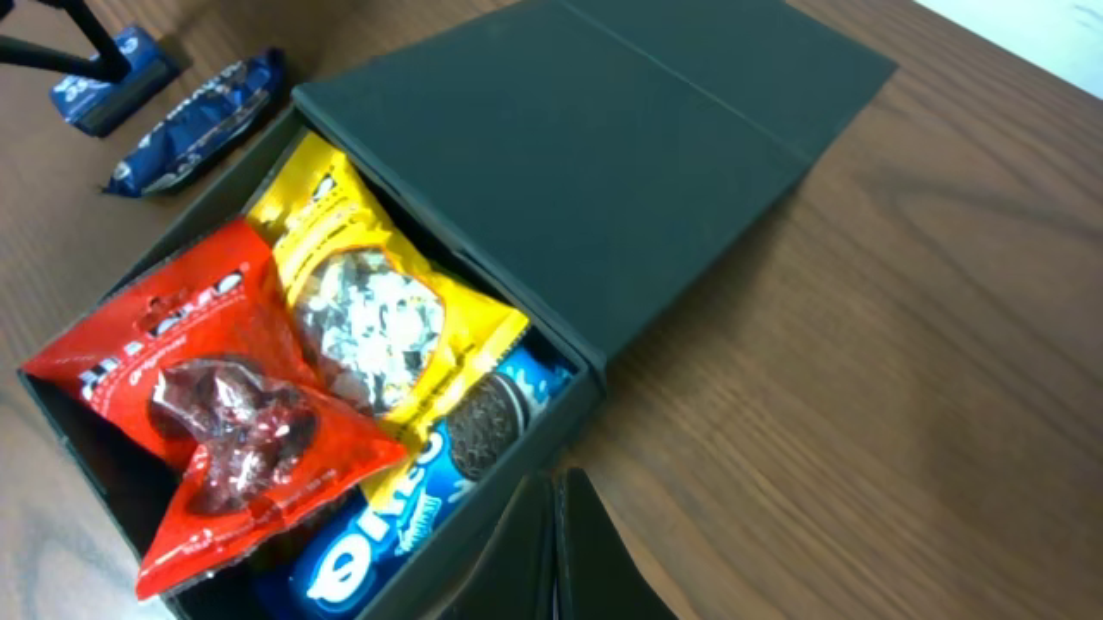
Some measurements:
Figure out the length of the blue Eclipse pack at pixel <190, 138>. 13.2cm.
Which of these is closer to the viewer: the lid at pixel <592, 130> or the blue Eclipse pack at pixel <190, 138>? The lid.
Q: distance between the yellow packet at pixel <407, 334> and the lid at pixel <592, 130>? 13.8cm.
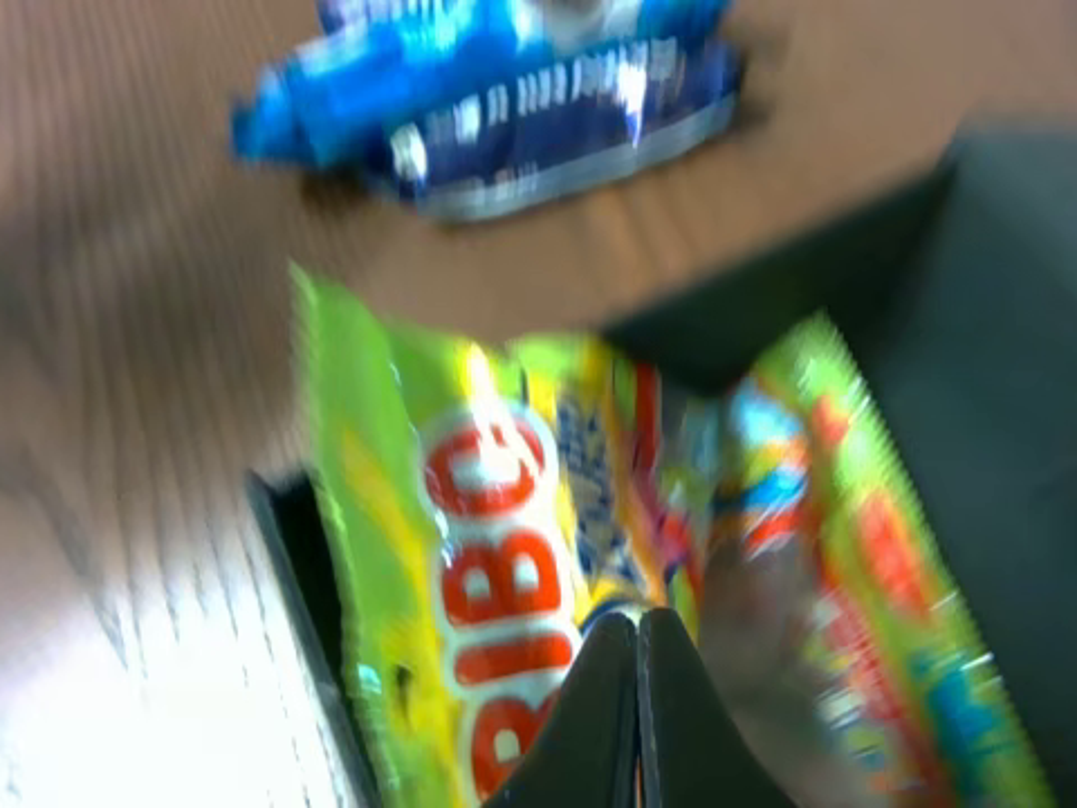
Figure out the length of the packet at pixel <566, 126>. 13.4cm.
